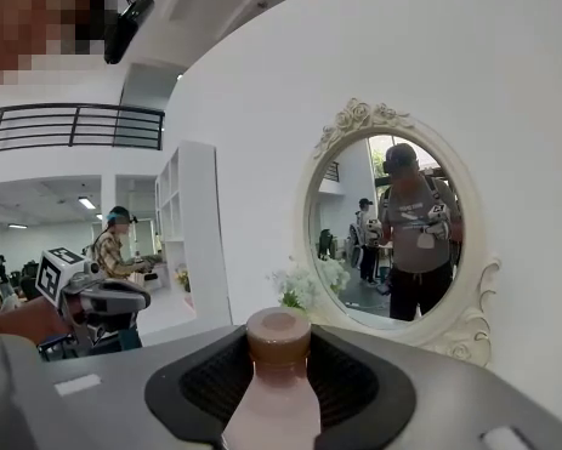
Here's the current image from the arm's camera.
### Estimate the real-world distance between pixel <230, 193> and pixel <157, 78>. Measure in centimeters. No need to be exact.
404

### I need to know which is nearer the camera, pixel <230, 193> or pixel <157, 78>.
pixel <230, 193>

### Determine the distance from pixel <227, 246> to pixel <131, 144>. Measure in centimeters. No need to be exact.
301

